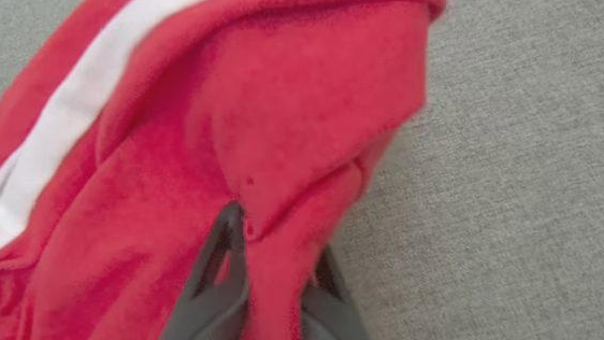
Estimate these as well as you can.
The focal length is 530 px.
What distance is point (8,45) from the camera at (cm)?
24.1 cm.
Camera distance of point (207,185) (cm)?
9.9 cm.
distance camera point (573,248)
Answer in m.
0.148 m.
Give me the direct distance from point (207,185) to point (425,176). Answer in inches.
3.5 in.
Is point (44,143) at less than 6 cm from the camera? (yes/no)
No.
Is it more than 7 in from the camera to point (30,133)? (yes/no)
No.
